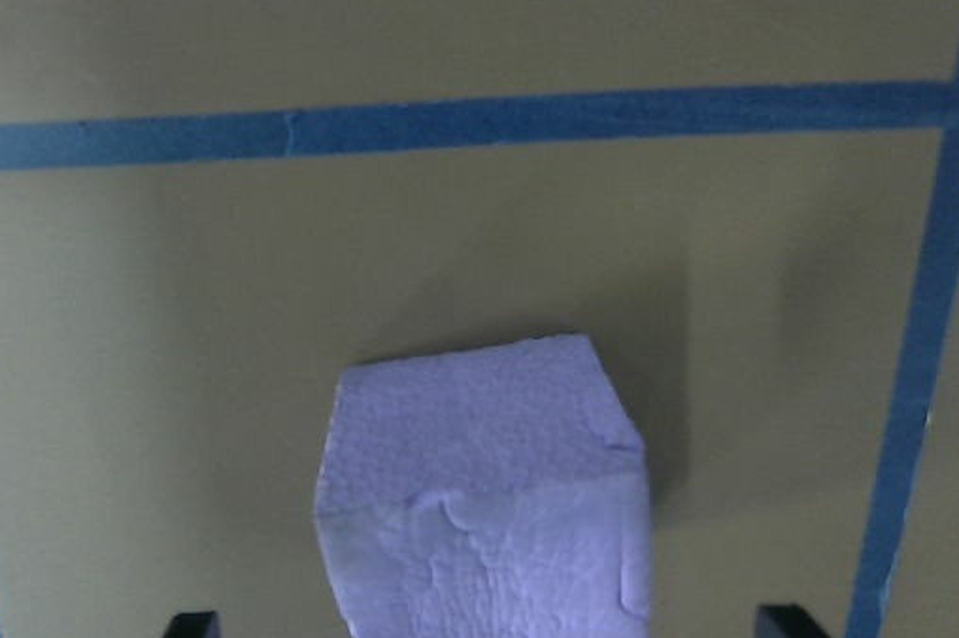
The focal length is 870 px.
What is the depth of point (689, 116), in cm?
18.2
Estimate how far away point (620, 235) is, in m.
0.192
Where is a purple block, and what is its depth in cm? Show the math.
Pixel: (493, 548)
Edges: (323, 563), (650, 531)
Size in pixels = √((650 - 323)² + (563 - 531)²) = 329 px
Actual size ≈ 5.8 cm
Depth = focal length × actual size / size in pixels = 870 × 5.8 / 329 = 15.3 cm
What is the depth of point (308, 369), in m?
0.206
